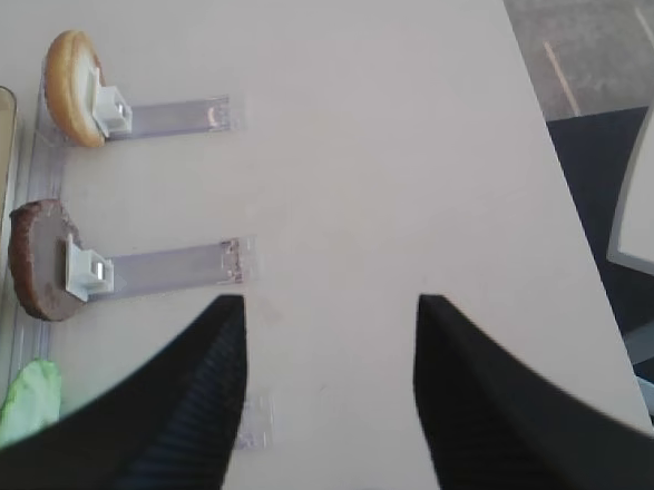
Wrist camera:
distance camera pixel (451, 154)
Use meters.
I'd say 0.488 meters.
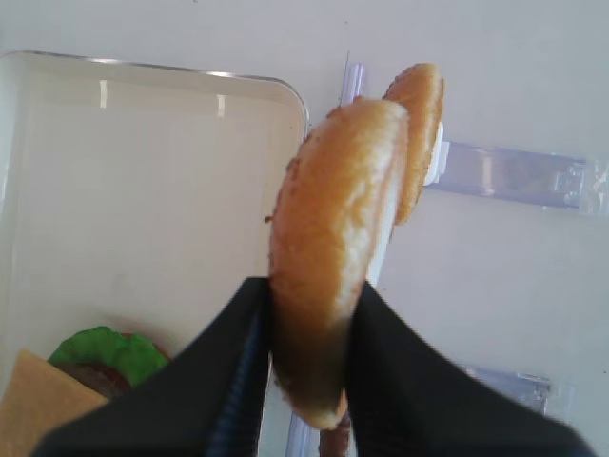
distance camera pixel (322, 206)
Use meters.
I'd say 0.101 meters.
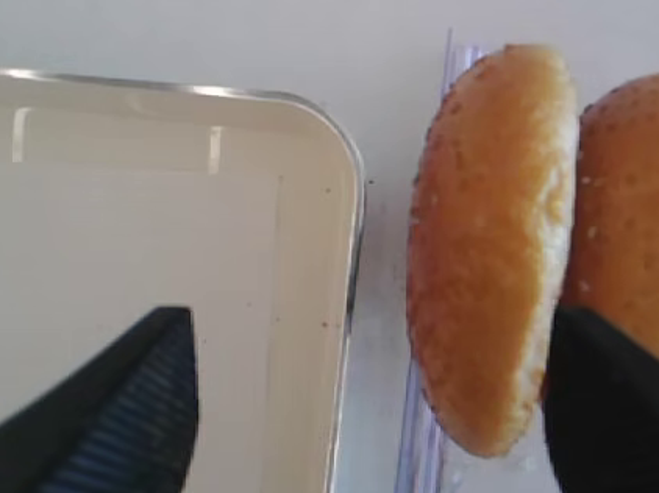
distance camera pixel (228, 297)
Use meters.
I'd say 0.257 meters.
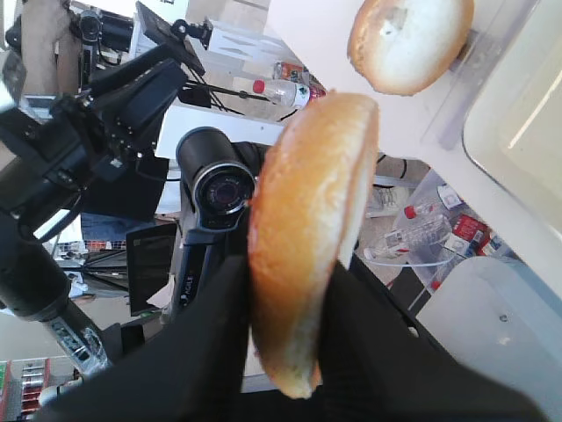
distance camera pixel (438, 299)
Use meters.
I'd say 0.666 meters.
